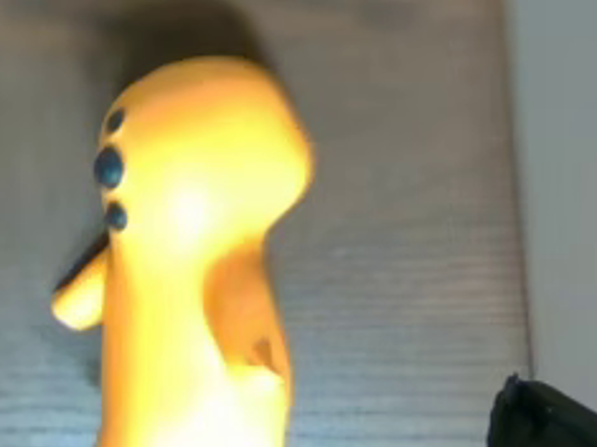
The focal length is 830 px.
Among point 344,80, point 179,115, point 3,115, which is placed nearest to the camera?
point 179,115

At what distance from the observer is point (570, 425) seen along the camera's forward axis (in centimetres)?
8.6

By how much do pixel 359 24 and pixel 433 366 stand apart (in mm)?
128

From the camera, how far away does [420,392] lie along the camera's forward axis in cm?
32.2

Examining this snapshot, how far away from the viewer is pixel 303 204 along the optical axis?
0.310m

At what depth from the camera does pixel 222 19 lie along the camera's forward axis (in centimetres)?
30.0

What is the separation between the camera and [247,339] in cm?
23.1

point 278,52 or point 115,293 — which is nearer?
point 115,293

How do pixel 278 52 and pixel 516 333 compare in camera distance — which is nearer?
pixel 278 52

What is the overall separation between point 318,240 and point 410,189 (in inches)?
1.51

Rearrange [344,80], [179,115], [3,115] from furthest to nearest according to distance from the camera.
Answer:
[344,80], [3,115], [179,115]

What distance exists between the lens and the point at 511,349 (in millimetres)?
327

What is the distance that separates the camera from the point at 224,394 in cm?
24.3

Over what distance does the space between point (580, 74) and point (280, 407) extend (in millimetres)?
133

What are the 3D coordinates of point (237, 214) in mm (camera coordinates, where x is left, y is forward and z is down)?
(19, 247, -3)

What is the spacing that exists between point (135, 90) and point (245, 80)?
0.034 meters

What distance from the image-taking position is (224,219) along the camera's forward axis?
0.804 feet

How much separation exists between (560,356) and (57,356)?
0.174 meters

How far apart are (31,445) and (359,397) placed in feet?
0.395

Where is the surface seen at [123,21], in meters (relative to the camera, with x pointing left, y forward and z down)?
(0.064, 0.293, -0.074)

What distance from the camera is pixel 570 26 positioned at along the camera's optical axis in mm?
268

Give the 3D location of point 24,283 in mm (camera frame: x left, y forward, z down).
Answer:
(100, 293, 22)

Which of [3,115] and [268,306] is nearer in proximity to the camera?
[268,306]
